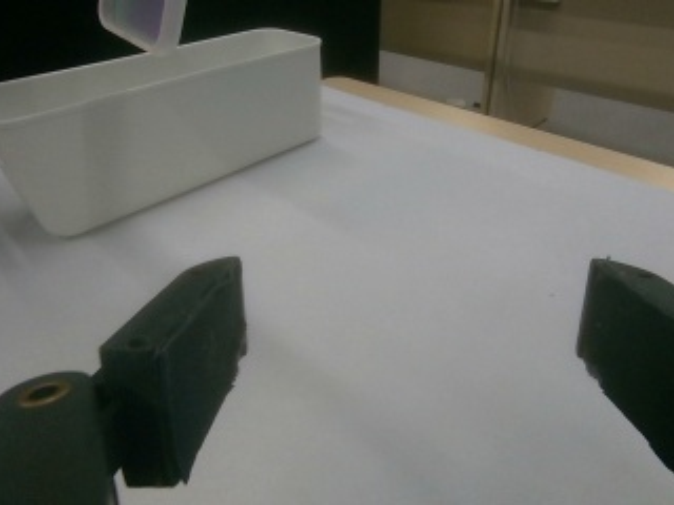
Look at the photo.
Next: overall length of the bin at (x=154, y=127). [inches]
10.1 in
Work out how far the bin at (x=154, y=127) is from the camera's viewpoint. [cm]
33.9 cm
